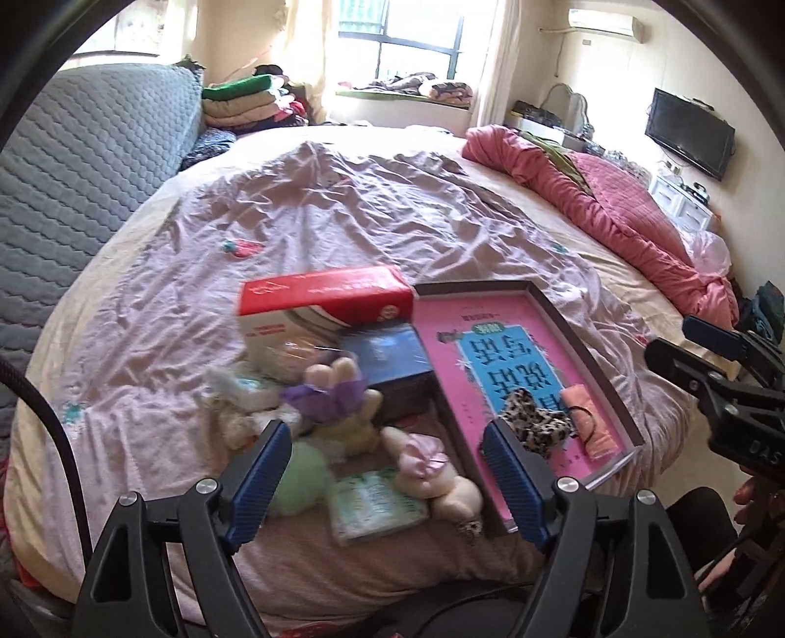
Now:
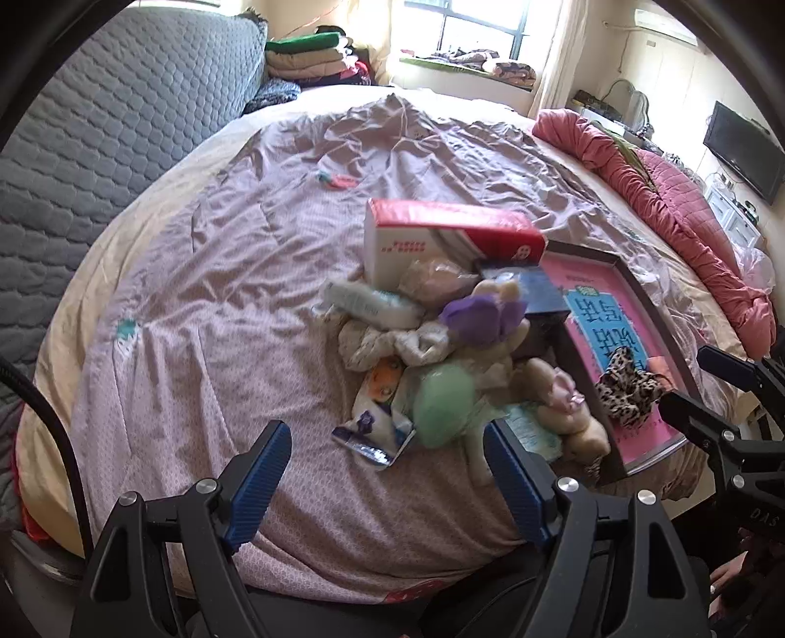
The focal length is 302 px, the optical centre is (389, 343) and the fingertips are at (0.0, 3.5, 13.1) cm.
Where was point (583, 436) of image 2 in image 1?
[444, 500]
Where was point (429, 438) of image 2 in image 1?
[287, 507]
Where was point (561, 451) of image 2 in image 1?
[425, 514]
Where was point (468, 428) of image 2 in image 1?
[322, 498]
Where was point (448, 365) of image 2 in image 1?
[296, 444]
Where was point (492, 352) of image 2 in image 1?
[339, 427]
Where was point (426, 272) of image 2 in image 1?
[279, 355]
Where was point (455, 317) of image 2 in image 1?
[296, 401]
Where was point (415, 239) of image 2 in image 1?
[273, 322]
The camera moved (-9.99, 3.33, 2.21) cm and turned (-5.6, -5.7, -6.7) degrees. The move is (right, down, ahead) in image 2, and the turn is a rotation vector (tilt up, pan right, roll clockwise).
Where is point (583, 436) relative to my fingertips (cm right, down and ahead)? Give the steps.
Match in image 1: (444, 500)
Lens distortion: too large to triangulate
Depth by eye ≈ 18.9 cm
Right of the camera ≈ 14.9 cm
Down from the camera ≈ 7.2 cm
Offset = (right, down, depth) - fingertips = (14.9, 7.2, 18.9) - (0.0, 3.5, 13.1) = (14.9, 3.7, 5.8) cm
Between the fingers? no
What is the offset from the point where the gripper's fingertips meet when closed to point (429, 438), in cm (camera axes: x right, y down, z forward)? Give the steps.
Match in image 1: (287, 507)
Lens distortion: too large to triangulate
Depth by eye ≈ 19.5 cm
Right of the camera ≈ 2.7 cm
Down from the camera ≈ 6.4 cm
Offset = (right, down, depth) - fingertips = (2.7, 6.4, 19.5) - (0.0, 3.5, 13.1) = (2.7, 2.9, 6.4) cm
Between the fingers? no
